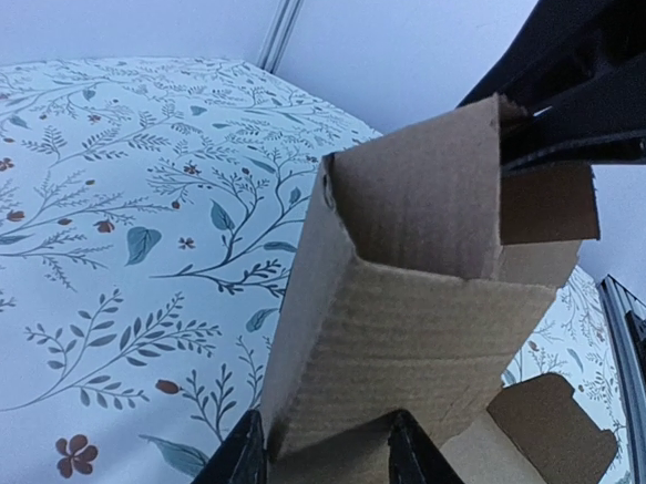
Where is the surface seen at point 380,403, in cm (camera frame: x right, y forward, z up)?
(1.4, 8.6, -3.9)

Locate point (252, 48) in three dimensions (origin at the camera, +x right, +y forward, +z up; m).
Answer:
(-0.134, 0.639, 0.364)

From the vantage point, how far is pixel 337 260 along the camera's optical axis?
2.70 inches

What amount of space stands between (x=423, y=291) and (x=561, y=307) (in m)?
0.358

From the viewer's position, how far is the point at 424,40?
532 mm

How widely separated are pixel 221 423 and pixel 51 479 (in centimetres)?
7.0

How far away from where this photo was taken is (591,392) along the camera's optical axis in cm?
23.8

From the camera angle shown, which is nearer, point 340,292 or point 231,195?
point 340,292

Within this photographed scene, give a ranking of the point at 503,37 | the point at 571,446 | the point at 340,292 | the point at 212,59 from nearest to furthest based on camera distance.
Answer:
the point at 340,292 < the point at 571,446 < the point at 503,37 < the point at 212,59

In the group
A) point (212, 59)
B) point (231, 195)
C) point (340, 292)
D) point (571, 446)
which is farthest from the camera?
point (212, 59)

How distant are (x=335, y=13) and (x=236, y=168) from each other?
18.36 inches

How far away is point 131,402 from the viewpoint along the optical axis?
12.5 cm

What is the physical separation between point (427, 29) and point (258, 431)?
2.010ft

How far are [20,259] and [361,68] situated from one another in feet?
1.950

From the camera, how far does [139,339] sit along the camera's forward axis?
5.83 inches

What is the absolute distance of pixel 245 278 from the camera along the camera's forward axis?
206mm

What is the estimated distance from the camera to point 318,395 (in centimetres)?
7.9

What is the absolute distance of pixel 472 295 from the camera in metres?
0.073

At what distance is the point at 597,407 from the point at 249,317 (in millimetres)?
274

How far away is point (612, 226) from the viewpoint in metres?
0.481

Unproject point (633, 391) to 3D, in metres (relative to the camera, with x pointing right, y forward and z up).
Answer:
(0.307, 0.267, -0.151)

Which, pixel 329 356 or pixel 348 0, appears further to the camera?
pixel 348 0

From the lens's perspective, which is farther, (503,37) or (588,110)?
(503,37)
